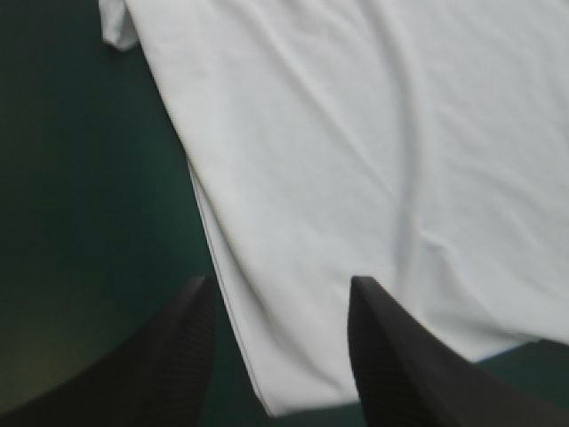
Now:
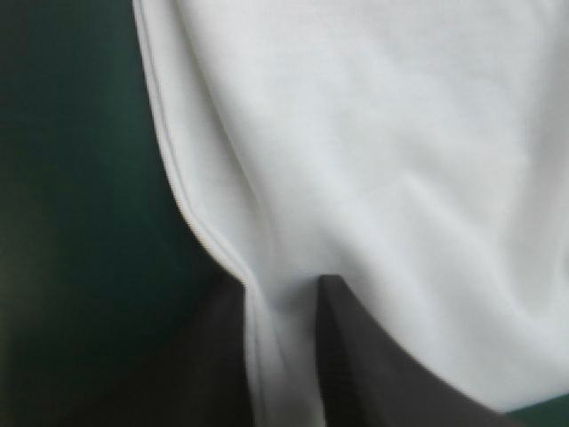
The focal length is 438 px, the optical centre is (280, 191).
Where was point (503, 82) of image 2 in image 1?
[380, 234]
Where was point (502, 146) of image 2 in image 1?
[384, 264]
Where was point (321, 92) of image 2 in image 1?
[293, 253]
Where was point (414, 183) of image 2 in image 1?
[342, 287]
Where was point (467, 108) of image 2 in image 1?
[363, 249]
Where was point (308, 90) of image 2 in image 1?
[287, 253]
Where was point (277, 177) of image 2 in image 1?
[277, 293]
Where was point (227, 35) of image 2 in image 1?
[250, 238]
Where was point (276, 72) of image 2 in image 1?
[272, 248]
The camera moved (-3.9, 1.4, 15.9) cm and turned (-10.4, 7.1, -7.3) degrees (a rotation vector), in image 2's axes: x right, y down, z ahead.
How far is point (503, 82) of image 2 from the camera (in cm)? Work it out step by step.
In image 1: (380, 234)
Lens distortion: small
With the camera's turn undone = (380, 234) rotated by (10.4, -7.1, 7.3) degrees = (323, 163)
Disparity in x = 323 - 503 = -180 px
Pixels from centre = 323 - 280 = 43 px
Depth = (focal length × move right - pixels from centre × move ahead) / disparity = (438 × (-3.9) - 43 × 15.9) / (-180) = (-1708.2 - 683.7) / (-180) = -2391.9 / (-180) = 13.3 cm
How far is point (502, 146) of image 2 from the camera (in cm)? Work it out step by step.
In image 1: (384, 264)
Lens distortion: small
With the camera's turn undone = (384, 264) rotated by (10.4, -7.1, 7.3) degrees = (322, 192)
Disparity in x = 322 - 502 = -180 px
Pixels from centre = 322 - 280 = 42 px
Depth = (focal length × move right - pixels from centre × move ahead) / disparity = (438 × (-3.9) - 42 × 15.9) / (-180) = (-1708.2 - 667.8) / (-180) = -2376 / (-180) = 13.2 cm
